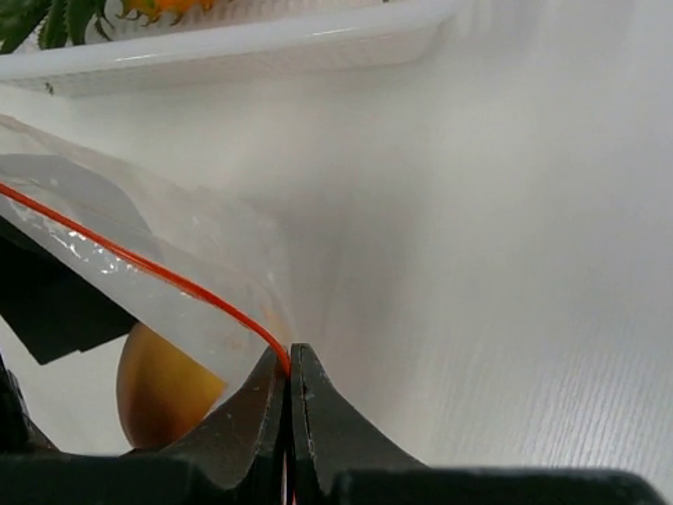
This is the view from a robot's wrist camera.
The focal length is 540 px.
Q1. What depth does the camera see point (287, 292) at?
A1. Close to 32.6 centimeters.

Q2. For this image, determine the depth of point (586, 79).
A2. 31.1 centimeters.

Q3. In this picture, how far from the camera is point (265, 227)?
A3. Estimated at 33.8 centimeters.

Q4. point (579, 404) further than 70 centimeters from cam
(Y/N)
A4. N.

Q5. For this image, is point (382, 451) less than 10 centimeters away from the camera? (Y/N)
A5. Y.

